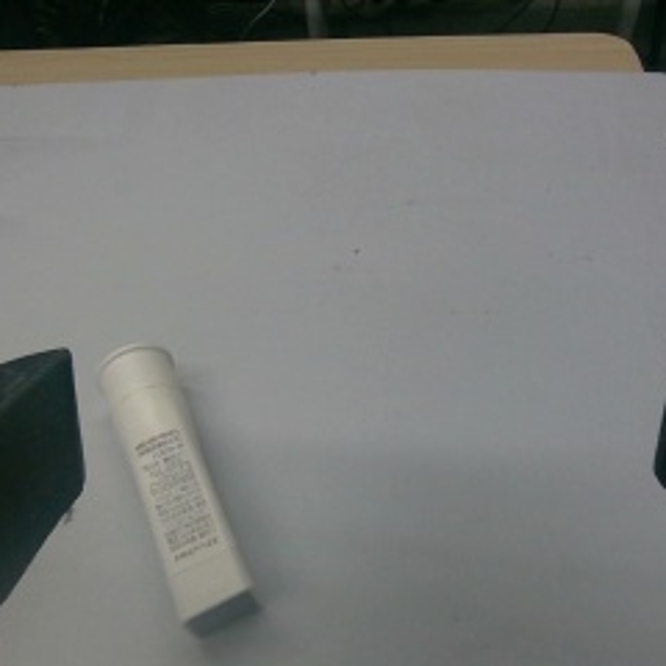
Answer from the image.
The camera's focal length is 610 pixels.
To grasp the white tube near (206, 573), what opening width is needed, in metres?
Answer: approximately 0.019m
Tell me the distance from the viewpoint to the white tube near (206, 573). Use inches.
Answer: approximately 6.0in
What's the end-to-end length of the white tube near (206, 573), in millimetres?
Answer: approximately 89mm
